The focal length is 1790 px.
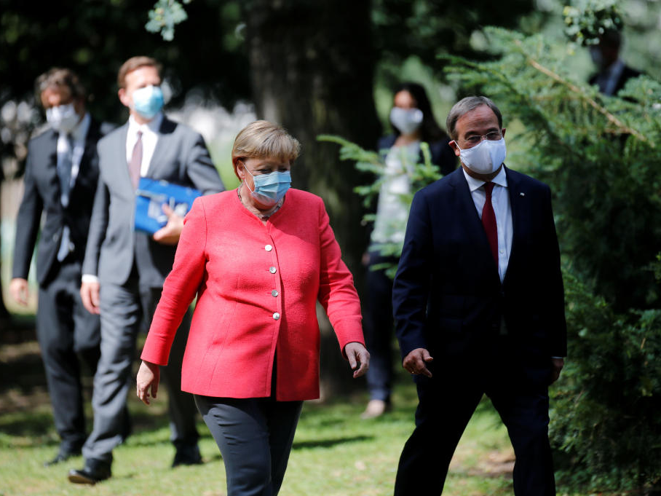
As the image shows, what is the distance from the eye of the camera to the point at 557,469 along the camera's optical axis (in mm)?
10989

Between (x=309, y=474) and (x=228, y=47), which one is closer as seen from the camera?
(x=309, y=474)

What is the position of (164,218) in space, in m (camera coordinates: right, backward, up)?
(-1.04, -11.22, 0.18)

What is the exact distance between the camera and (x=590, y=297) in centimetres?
932

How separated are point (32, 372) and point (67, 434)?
489 inches

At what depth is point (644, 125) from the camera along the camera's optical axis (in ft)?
35.1

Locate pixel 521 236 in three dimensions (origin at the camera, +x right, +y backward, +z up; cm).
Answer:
(81, -764, 5)

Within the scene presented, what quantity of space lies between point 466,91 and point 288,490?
398 centimetres

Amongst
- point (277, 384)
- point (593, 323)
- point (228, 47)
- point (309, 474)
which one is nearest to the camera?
point (277, 384)

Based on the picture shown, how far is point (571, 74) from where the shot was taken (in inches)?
446

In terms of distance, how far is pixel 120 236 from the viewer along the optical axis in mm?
11792

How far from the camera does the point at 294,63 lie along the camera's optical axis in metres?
17.9

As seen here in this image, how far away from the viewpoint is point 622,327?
30.5ft

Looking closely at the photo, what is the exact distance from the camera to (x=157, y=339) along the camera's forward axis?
7650mm

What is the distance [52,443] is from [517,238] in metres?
8.64

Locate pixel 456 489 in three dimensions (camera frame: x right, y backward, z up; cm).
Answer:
(76, -1084, -146)

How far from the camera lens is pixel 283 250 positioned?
7590mm

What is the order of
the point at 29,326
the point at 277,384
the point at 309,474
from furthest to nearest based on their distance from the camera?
1. the point at 29,326
2. the point at 309,474
3. the point at 277,384

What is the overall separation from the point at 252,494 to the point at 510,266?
149 cm

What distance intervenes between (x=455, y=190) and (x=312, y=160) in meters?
10.2

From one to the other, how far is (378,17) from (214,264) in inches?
711

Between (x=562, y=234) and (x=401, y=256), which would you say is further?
(x=562, y=234)

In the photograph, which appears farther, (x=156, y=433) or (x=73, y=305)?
(x=156, y=433)
